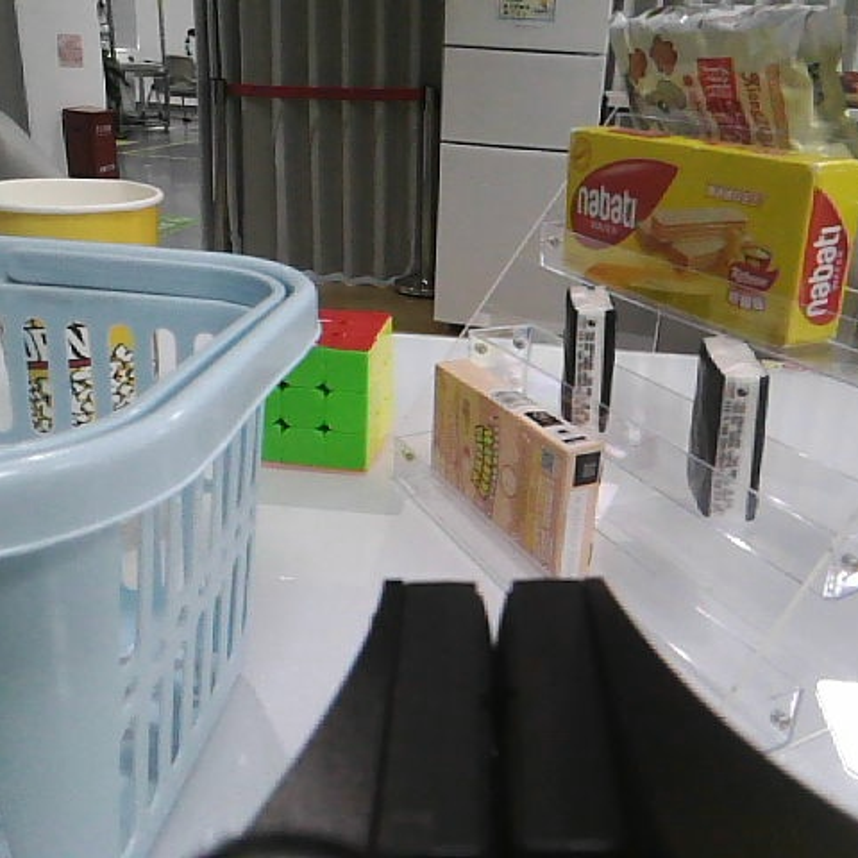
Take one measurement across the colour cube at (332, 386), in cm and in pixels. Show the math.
True span: about 11.9 cm
Opposite edges: (325, 470), (339, 309)
Span in pixels = sqrt((339 - 325)^2 + (470 - 309)^2) = 162 px
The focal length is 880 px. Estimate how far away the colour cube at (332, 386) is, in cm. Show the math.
Distance = focal length * true span / span in pixels = 880 * 11.9 / 162 = 64.6 cm
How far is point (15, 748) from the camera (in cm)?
22.8
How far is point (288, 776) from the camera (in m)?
0.076
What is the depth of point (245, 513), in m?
0.354
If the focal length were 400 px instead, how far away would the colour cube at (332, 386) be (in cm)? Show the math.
Distance = focal length * true span / span in pixels = 400 * 11.9 / 162 = 29.4 cm
